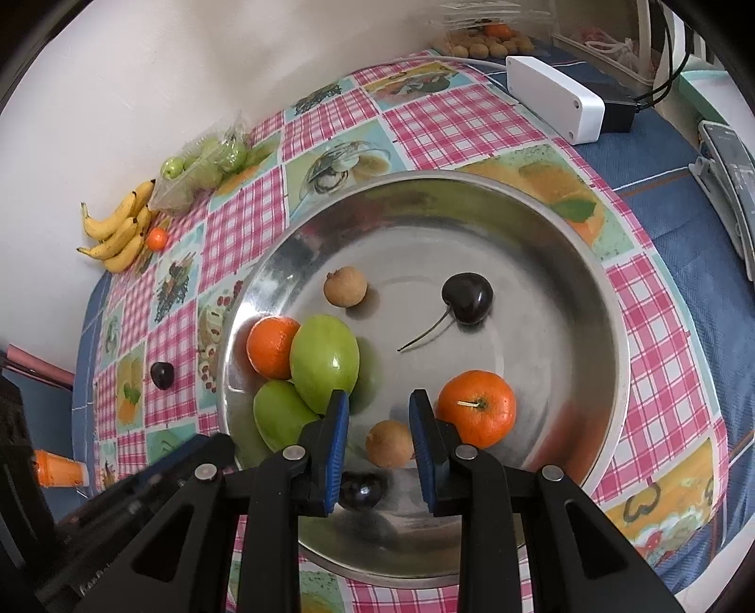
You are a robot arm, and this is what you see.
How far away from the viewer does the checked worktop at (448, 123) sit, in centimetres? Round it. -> 22 cm
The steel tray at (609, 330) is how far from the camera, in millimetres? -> 99 mm
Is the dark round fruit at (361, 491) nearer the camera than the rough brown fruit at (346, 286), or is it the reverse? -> The dark round fruit
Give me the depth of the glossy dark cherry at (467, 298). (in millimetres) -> 142 mm
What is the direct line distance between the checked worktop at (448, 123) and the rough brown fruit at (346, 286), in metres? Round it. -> 0.19 m
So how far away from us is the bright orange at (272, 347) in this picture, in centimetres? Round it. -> 16 cm
